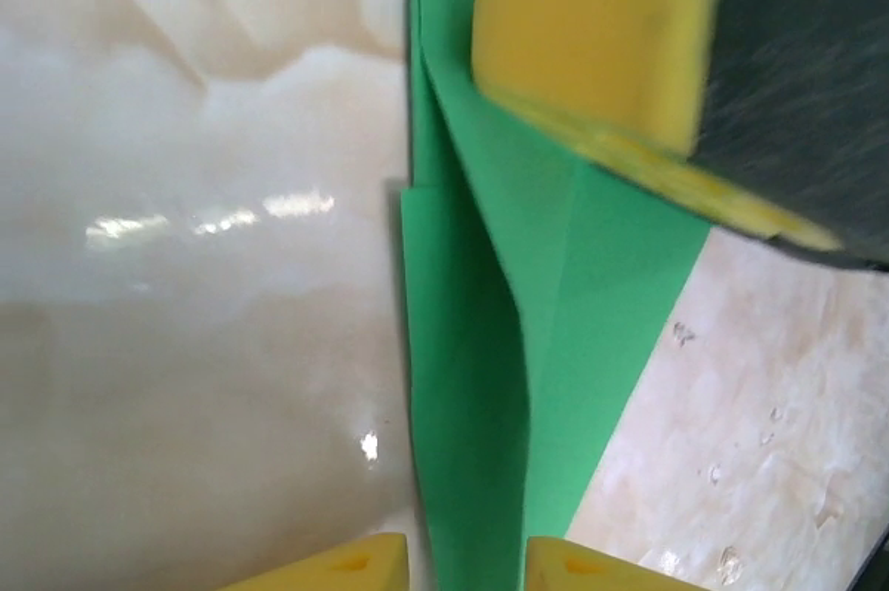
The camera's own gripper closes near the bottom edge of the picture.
[request] How much further along its pointing direction must the tool tip go to reach the level of the paper @ column 490, row 362, in centimeters?
[reply] 2.8
[request] How far does the paper @ column 490, row 362 sit to either side of the jaws, in centimeters? Count right as positive.
[reply] +0.4
